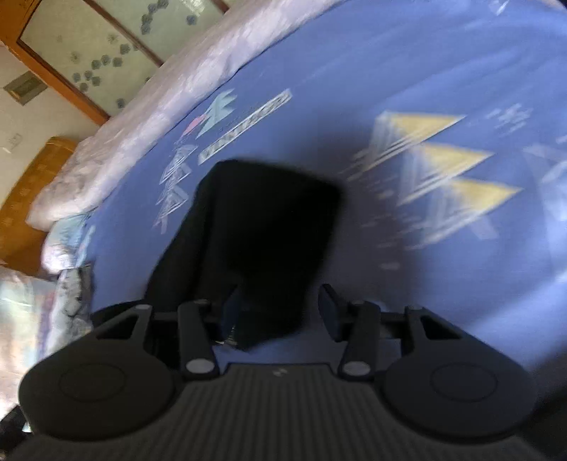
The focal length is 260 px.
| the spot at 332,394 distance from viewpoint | 1.8 in |
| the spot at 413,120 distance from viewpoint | 6.7 in |
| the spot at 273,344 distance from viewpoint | 5.5 in |
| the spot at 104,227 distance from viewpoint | 21.9 in |
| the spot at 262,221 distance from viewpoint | 7.3 in |
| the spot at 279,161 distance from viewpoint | 9.4 in |
